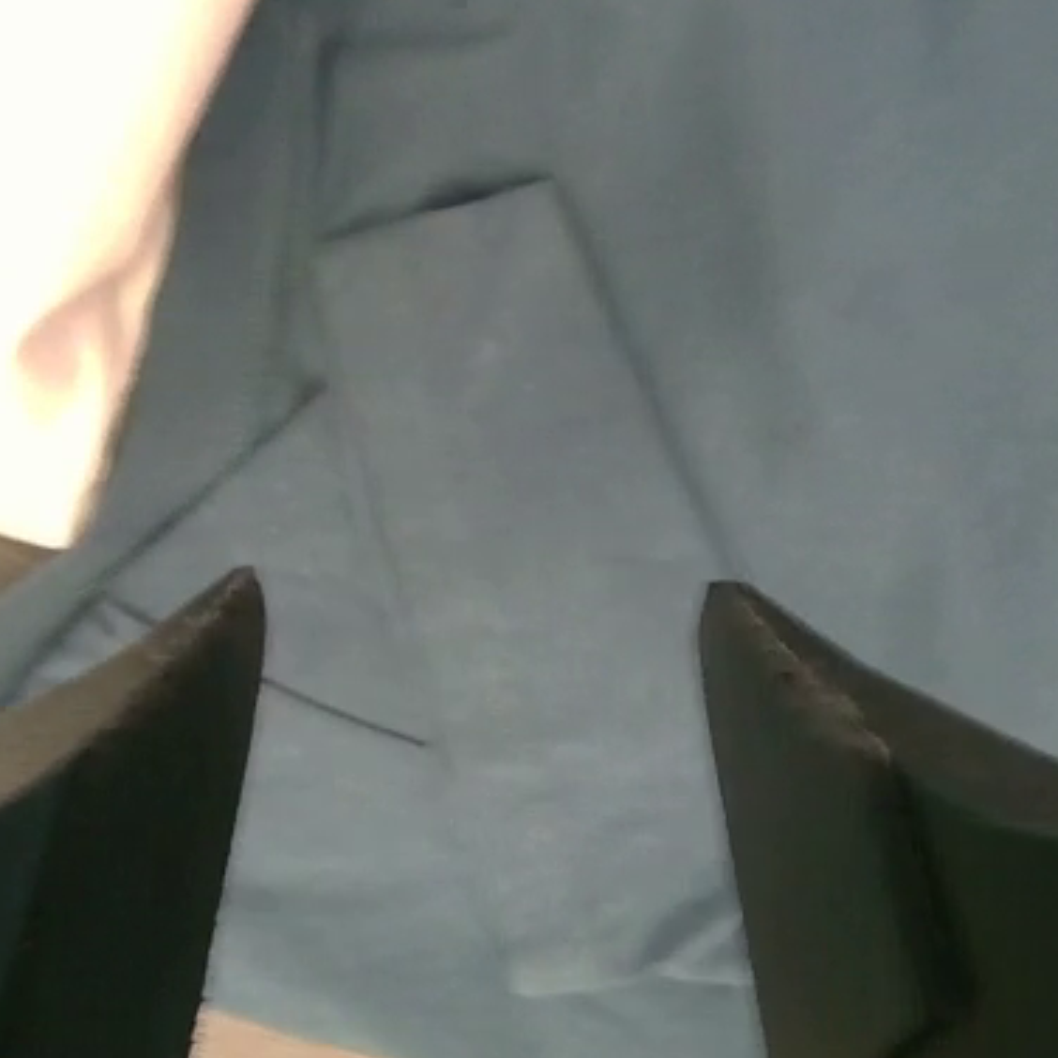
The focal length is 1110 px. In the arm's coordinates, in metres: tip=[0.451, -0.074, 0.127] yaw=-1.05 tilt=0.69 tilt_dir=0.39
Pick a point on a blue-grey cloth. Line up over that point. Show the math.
Blue-grey cloth: at (859, 198)
Going straight down, the gripper lands at: (442, 452)
Offset right in the picture ≈ 0.096 m
Offset up in the picture ≈ 0.059 m
Picture right, in the arm's axes = (cos(yaw), sin(yaw)) = (cos(-1.05), sin(-1.05)) = (0.498, -0.867)
Picture up, in the arm's axes = (-sin(yaw), cos(yaw)) = (0.867, 0.498)
Move = offset right × picture right + offset up × picture up = 0.096 × (0.498, -0.867) + 0.059 × (0.867, 0.498) = (0.099, -0.054) m
Goal = tip + move = (0.451, -0.074) + (0.099, -0.054) = (0.550, -0.128) m
Distance to move = √(0.099² + (-0.054)²) = 0.113 m
Lined up before moving (within 0.02 m)? 0.113 ≥ 0.02, so no
